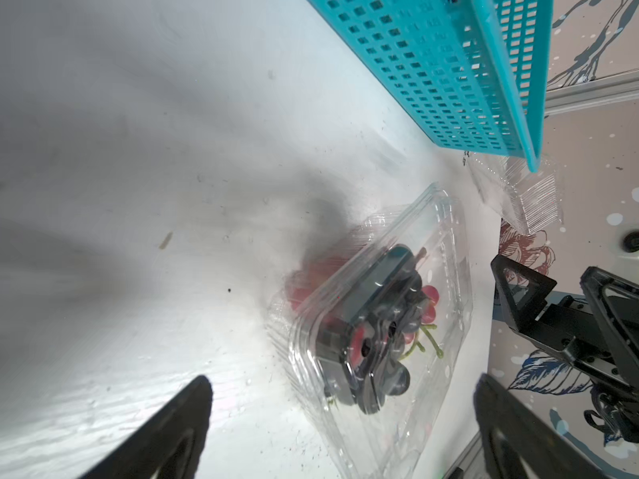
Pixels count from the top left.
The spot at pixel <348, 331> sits 12.6cm from the camera.
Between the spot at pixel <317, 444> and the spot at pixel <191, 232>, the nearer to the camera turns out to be the spot at pixel <191, 232>.
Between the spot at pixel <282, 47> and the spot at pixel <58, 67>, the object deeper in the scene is the spot at pixel <282, 47>.
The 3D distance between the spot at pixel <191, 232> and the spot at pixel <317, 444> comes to 17.9cm.
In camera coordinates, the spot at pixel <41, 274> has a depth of 10.5cm.
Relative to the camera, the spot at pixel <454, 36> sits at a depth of 14.9cm.
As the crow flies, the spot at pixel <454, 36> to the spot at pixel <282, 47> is 10.3cm.
